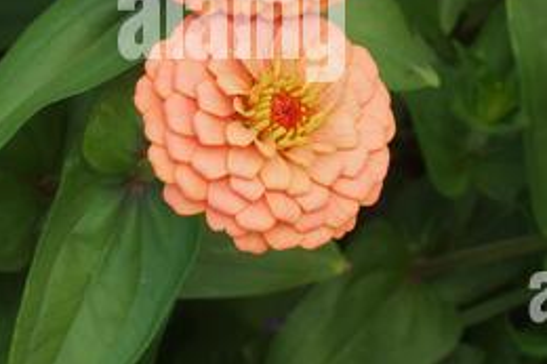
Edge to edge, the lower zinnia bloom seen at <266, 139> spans 7.2 cm.
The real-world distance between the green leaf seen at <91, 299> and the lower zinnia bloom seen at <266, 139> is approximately 8.7 cm.
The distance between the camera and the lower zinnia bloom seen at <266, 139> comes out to 67.7 cm.
